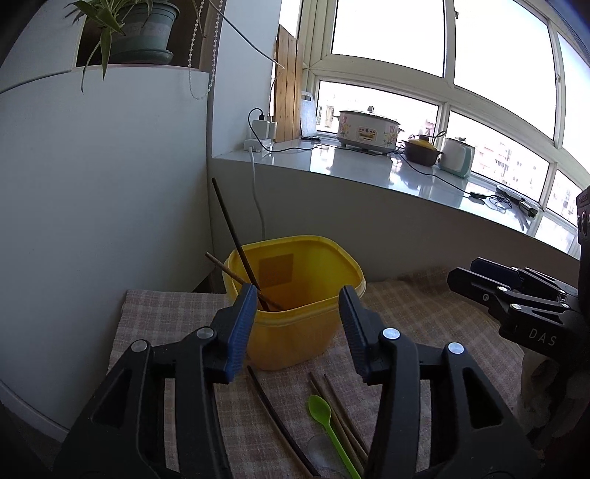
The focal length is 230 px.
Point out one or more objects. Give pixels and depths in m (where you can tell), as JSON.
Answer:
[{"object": "green spoon", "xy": [326, 420], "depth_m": 0.193}, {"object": "black chopstick", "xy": [233, 235], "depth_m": 0.251}, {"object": "brown chopstick", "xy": [225, 267]}, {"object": "checked cloth", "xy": [424, 306], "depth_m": 0.378}]

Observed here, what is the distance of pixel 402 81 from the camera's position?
81.8 centimetres

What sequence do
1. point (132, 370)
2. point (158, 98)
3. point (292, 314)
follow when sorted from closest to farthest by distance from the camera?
1. point (132, 370)
2. point (292, 314)
3. point (158, 98)

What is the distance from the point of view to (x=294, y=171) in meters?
0.432

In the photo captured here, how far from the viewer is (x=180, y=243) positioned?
0.458 metres

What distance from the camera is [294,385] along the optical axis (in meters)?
0.243

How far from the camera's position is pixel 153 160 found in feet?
1.065

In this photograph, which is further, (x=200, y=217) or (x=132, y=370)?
(x=200, y=217)

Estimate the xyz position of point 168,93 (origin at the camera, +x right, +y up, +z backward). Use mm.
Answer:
(-223, 245, -297)

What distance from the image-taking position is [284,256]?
0.969 ft

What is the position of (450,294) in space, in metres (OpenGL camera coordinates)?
(0.356, -0.142, -0.422)

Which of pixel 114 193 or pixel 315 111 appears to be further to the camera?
pixel 315 111

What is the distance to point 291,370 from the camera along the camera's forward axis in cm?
26.3

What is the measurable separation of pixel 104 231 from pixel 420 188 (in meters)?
0.608

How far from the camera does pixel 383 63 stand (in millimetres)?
806

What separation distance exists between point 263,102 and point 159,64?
1.310 feet

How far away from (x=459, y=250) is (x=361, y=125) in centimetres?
57.9

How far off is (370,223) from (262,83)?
0.517m
